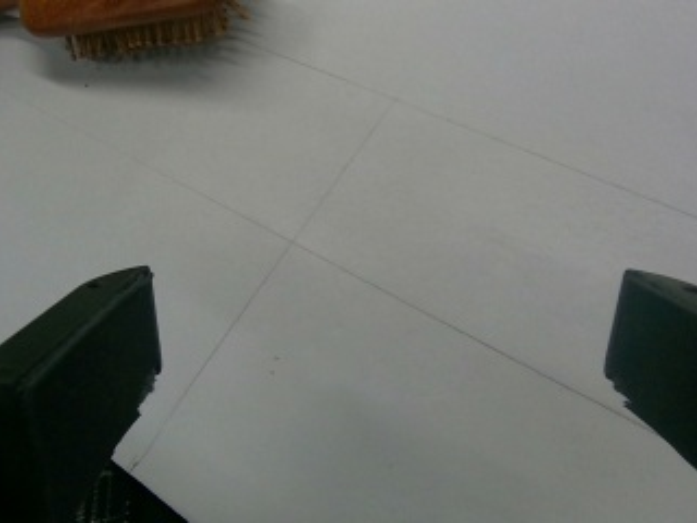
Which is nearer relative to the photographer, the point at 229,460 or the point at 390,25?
the point at 229,460

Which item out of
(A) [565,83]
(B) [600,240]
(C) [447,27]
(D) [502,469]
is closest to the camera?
(D) [502,469]

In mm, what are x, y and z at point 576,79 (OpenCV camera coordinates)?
(114, -91, 239)

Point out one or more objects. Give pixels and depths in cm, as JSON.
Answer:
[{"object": "hairbrush", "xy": [127, 22], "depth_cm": 22.1}]

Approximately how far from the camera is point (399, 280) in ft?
0.648

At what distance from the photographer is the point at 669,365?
0.259 ft

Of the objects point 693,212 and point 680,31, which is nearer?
point 693,212

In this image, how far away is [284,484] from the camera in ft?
0.545

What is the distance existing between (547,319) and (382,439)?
0.080m

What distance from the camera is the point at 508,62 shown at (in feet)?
0.807

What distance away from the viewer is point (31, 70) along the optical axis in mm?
265

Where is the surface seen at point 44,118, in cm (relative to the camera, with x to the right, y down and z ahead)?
(-16.3, -7.7, 24.9)

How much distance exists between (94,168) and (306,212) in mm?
111

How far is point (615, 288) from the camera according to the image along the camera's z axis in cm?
19.2

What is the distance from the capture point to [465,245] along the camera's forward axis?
20.3 centimetres

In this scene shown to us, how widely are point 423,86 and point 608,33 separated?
104 mm

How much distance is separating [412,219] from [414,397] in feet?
0.252

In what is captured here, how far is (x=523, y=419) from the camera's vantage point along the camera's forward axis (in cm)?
17.1
